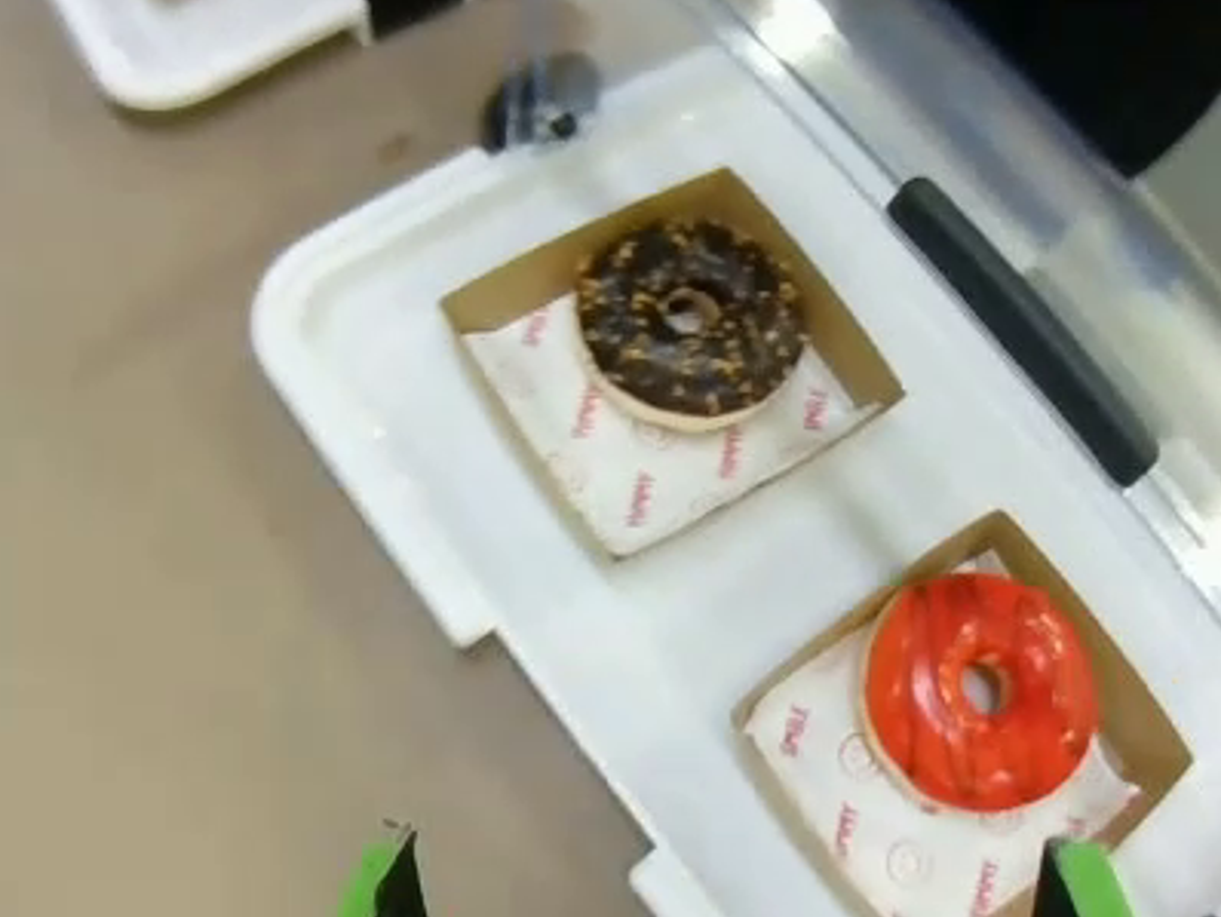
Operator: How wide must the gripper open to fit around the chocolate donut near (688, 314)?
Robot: approx. 9.0 cm
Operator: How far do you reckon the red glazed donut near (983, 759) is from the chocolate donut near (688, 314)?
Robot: approx. 21.3 cm
